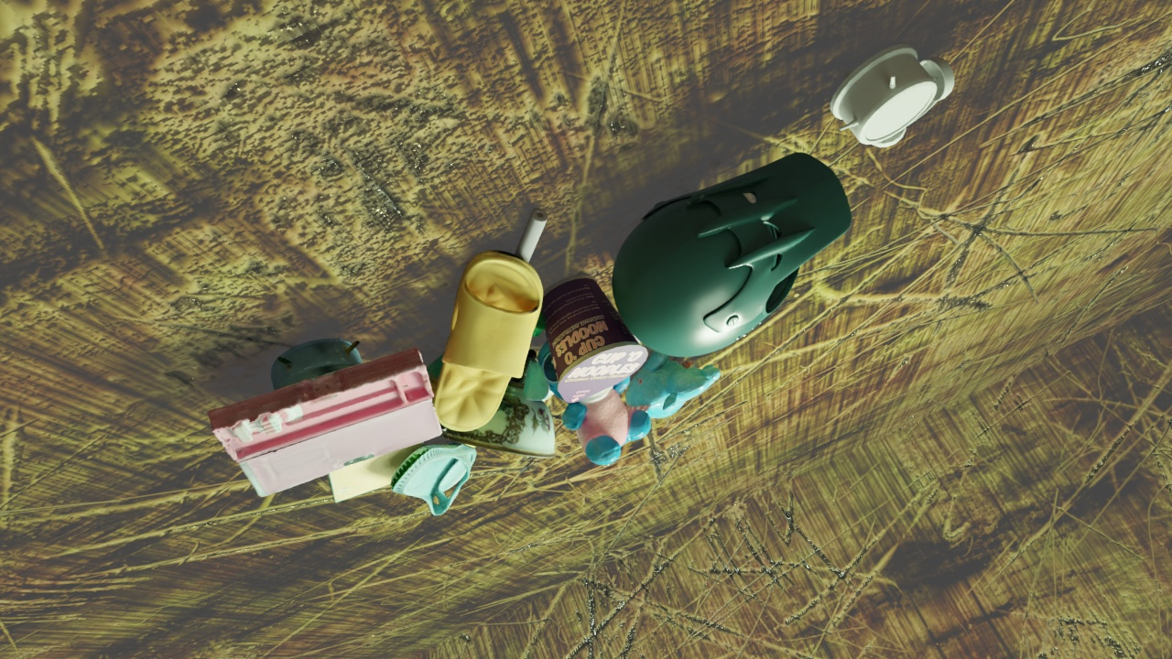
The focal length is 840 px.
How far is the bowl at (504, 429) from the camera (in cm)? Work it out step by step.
Opposite edges: (444, 431), (555, 449)
Physical span parallel to the image plane ≈ 15.8 cm
Span in pixels = sqrt((555 - 444)^2 + (449 - 431)^2) = 112 px
Depth = focal length * physical span / span in pixels = 840 * 15.8 / 112 = 118.5 cm
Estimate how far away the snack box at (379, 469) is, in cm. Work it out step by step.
Opposite edges: (328, 476), (418, 447)
Physical span parallel to the image plane ≈ 14.1 cm
Span in pixels = sqrt((418 - 328)^2 + (476 - 447)^2) = 95 px
Depth = focal length * physical span / span in pixels = 840 * 14.1 / 95 = 124.7 cm
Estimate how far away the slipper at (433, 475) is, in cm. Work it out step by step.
Opposite edges: (473, 447), (432, 515)
Physical span parallel to the image plane ≈ 12.5 cm
Span in pixels = sqrt((473 - 432)^2 + (515 - 447)^2) = 79 px
Depth = focal length * physical span / span in pixels = 840 * 12.5 / 79 = 132.9 cm
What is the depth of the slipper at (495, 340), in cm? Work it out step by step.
Opposite edges: (509, 254), (462, 432)
Physical span parallel to the image plane ≈ 21.6 cm
Span in pixels = sqrt((509 - 462)^2 + (432 - 254)^2) = 184 px
Depth = focal length * physical span / span in pixels = 840 * 21.6 / 184 = 98.6 cm
